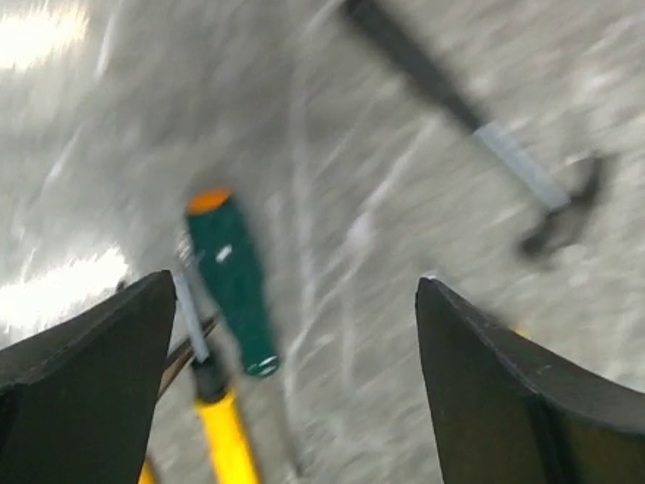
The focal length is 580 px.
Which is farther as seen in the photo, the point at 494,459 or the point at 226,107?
the point at 226,107

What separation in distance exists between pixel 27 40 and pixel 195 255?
0.332ft

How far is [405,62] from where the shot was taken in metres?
0.241

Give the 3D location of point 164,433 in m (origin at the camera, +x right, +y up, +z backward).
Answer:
(-0.074, -0.090, -0.272)

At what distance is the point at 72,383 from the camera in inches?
3.53

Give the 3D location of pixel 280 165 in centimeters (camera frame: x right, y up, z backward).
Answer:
(-1.8, 3.3, -24.7)

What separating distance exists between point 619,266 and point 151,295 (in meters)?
0.285

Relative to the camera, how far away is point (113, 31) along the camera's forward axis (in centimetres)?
21.1

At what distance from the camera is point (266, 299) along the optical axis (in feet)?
0.863

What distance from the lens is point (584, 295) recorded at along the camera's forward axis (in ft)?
1.065

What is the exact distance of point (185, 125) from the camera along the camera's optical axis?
0.230 m

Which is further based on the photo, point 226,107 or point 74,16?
point 226,107

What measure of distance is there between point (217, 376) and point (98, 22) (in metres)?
0.155

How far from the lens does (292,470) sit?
11.90 inches

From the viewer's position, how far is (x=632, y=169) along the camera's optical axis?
0.306m

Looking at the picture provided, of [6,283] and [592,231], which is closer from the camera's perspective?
[6,283]

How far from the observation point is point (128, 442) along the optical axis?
0.383 feet

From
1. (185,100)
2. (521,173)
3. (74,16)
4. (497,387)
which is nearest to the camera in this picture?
(497,387)

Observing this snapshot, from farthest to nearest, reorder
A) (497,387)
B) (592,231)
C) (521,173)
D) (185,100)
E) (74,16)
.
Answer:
1. (592,231)
2. (521,173)
3. (185,100)
4. (74,16)
5. (497,387)

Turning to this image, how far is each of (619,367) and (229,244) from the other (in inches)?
10.27

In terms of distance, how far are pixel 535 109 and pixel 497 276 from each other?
3.42 inches

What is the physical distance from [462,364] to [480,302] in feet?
0.683

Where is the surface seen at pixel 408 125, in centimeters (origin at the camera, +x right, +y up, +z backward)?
(3.9, 5.3, -25.9)
